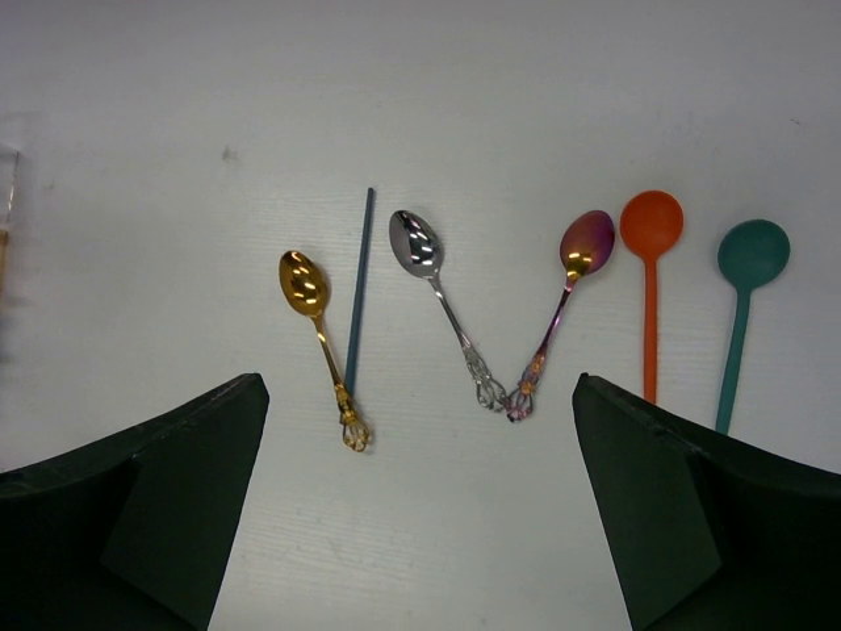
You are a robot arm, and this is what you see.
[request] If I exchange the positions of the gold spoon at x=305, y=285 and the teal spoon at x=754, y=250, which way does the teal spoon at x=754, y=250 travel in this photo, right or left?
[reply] left
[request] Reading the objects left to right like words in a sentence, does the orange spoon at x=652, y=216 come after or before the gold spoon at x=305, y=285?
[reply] after
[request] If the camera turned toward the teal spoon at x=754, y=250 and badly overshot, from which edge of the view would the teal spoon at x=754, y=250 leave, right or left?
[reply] left
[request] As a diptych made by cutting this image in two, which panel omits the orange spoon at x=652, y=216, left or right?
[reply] left
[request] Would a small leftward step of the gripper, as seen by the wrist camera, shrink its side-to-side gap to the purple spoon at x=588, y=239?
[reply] no
